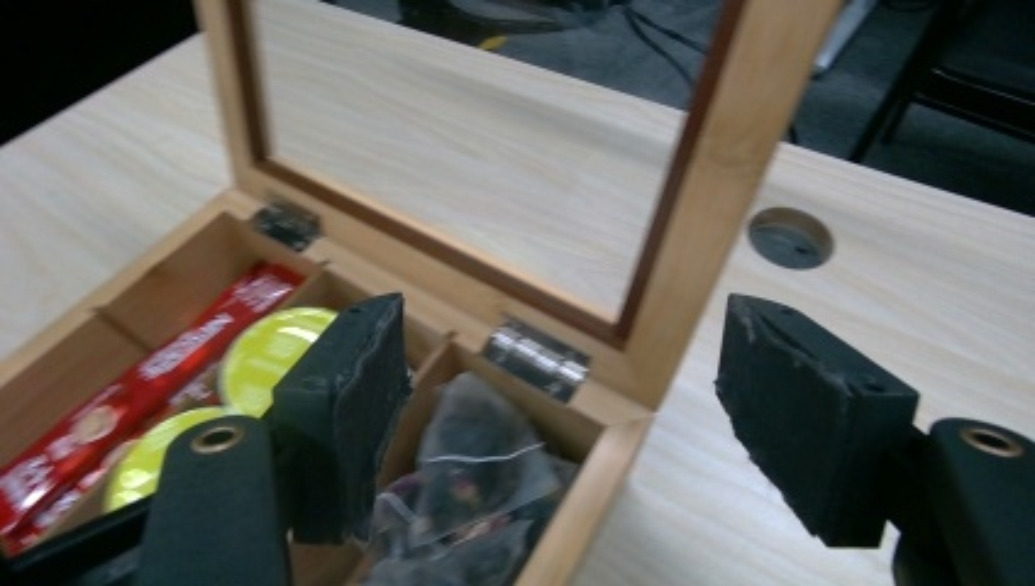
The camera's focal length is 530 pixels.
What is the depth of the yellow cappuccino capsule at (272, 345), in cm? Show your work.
Actual size ≈ 4.5 cm
Endpoints: (227, 406), (300, 308)
Apparent size = √((300 − 227)² + (406 − 308)²) = 122 px
Distance from the camera = focal length × actual size ÷ apparent size = 530 × 4.5 ÷ 122 = 19.5 cm
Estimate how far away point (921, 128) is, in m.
1.30
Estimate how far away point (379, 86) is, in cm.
43.5
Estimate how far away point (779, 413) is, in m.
0.08
